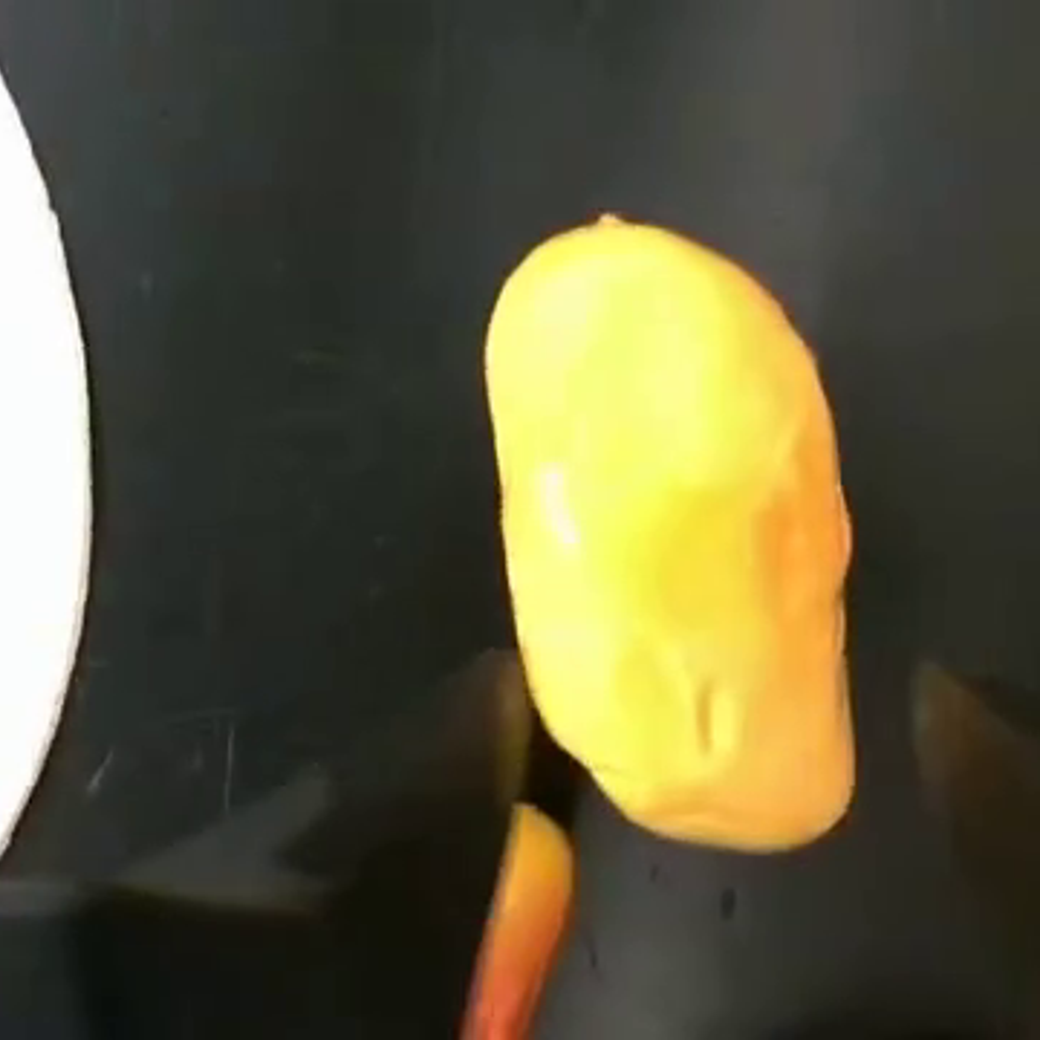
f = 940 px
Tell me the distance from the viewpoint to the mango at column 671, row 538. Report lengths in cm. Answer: 14.6 centimetres
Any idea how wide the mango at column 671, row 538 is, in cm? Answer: 5.9 centimetres
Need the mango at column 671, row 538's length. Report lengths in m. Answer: 0.106 metres
